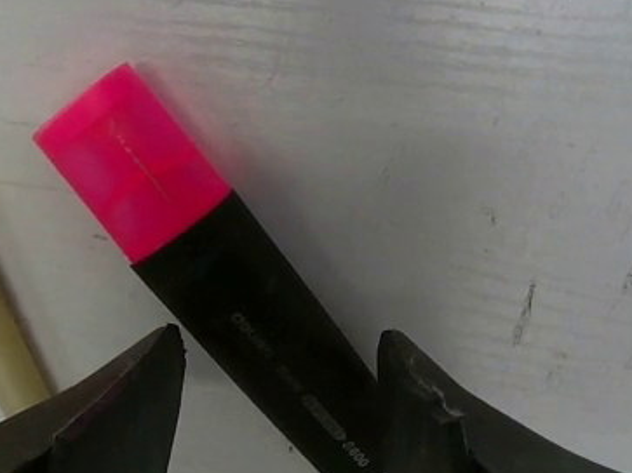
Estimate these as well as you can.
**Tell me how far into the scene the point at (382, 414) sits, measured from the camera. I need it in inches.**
Around 5.6 in.

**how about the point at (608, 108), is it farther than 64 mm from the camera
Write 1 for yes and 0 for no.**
1

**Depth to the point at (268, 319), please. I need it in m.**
Around 0.142 m.

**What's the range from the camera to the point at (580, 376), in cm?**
Around 15.7 cm.

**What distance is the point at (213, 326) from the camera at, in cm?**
Around 14.2 cm.

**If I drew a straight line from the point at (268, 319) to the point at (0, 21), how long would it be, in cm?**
Around 8.2 cm.

